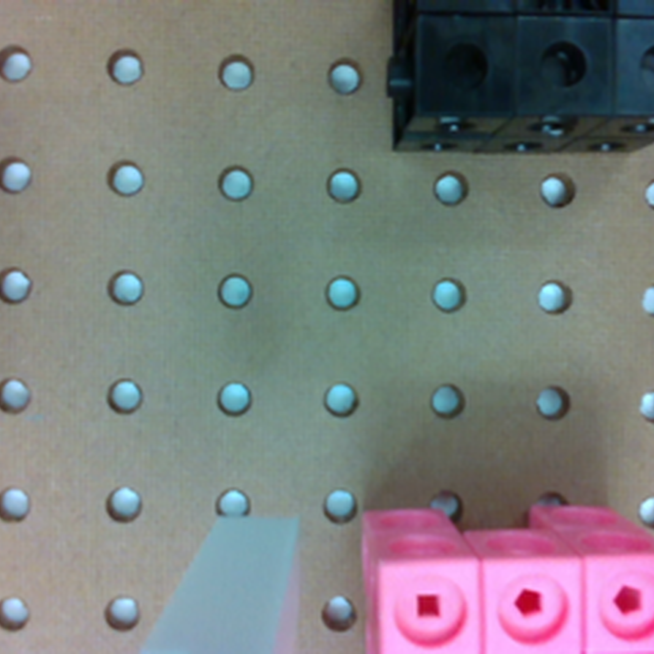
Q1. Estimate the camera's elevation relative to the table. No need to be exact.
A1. Around 189 millimeters.

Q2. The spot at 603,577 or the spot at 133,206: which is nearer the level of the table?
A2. The spot at 133,206.

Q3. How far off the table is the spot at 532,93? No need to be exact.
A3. Around 37 millimeters.

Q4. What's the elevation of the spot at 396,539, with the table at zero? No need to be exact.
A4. Around 23 millimeters.

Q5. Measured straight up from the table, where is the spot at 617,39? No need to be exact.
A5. Around 37 millimeters.

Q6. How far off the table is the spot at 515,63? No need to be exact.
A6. Around 37 millimeters.

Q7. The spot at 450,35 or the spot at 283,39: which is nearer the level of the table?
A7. The spot at 283,39.

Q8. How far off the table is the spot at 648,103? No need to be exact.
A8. Around 37 millimeters.

